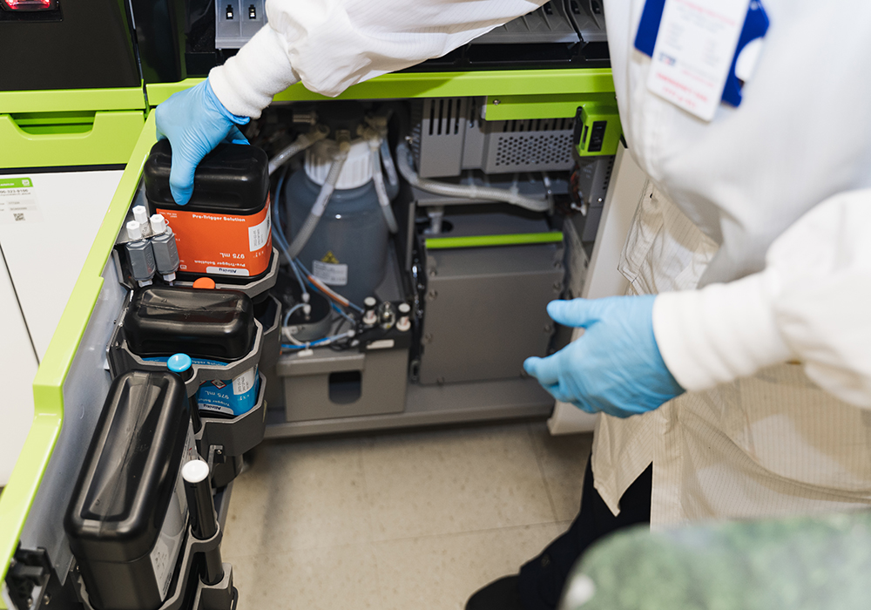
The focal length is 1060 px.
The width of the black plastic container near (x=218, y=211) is 0.1 m.
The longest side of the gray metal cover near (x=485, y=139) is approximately 0.2 m.
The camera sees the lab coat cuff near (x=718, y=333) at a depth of 0.9 m.
